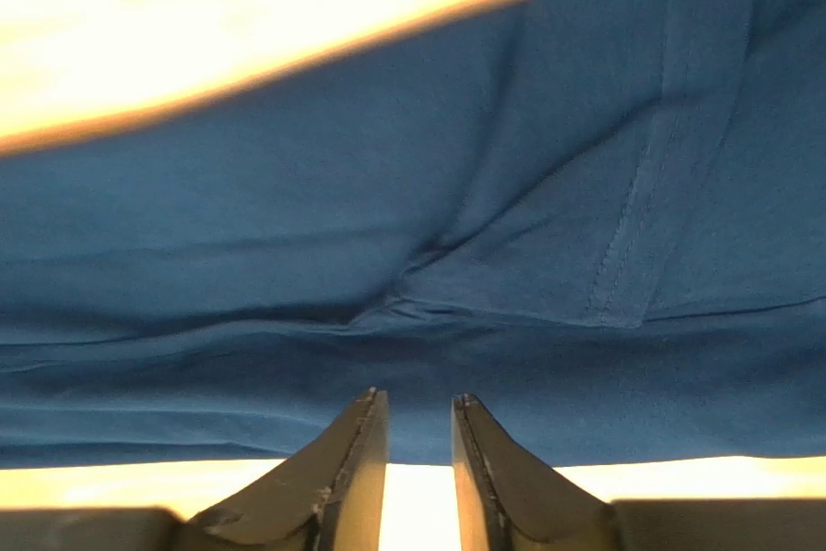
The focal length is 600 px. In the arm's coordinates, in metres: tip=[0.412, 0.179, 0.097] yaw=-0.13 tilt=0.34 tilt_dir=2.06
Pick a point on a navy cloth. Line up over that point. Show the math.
Navy cloth: at (632, 215)
Going straight down, the gripper lands at: (463, 252)
Gap right in the picture ≈ 0.056 m
Gap up in the picture ≈ 0.019 m
Picture right, in the arm's axes = (cos(yaw), sin(yaw)) = (cos(-0.13), sin(-0.13)) = (0.992, -0.130)
Picture up, in the arm's axes = (-sin(yaw), cos(yaw)) = (0.130, 0.992)
Move = gap right × picture right + gap up × picture up = 0.056 × (0.992, -0.130) + 0.019 × (0.130, 0.992) = (0.058, 0.012) m
Goal = tip + move = (0.412, 0.179) + (0.058, 0.012) = (0.470, 0.191) m
Length of the move = √(0.058² + 0.012²) = 0.059 m
Lined up to begin with (within 0.02 m)? 0.059 ≥ 0.02, so no
